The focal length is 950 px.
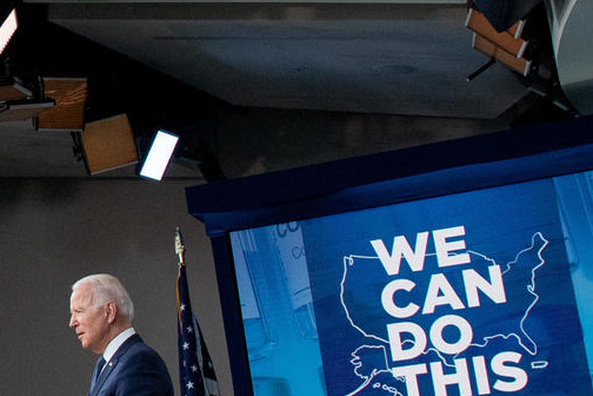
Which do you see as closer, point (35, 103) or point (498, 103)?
point (35, 103)

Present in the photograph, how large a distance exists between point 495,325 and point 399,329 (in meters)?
0.22

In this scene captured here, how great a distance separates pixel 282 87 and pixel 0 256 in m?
2.93

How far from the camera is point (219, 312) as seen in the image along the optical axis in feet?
26.1

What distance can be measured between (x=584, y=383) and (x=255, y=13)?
13.0 feet

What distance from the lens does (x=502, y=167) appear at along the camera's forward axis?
2.18 metres

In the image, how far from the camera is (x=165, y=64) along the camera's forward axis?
682cm

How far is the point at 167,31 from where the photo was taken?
6.04 metres

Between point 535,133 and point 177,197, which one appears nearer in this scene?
point 535,133

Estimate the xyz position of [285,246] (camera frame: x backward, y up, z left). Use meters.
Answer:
(-2.26, -0.12, 0.03)

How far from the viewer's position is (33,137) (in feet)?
23.2

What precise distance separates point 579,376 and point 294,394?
2.11 ft

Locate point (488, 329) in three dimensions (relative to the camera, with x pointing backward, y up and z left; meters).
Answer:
(-2.12, -0.29, -0.43)

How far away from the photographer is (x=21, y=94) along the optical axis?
5.40m

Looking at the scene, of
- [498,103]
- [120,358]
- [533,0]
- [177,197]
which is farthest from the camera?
[177,197]

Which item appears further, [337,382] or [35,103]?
[35,103]

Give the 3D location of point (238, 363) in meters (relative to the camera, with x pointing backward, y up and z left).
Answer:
(-2.23, -0.39, 0.14)

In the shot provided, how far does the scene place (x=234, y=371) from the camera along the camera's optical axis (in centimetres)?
223

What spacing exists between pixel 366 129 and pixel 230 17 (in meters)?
2.26

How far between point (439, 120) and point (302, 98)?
108 cm

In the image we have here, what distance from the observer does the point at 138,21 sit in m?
5.82

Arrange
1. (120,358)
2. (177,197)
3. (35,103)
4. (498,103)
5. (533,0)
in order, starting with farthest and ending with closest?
(177,197) > (498,103) > (35,103) > (533,0) > (120,358)

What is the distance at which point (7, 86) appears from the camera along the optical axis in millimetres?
5195
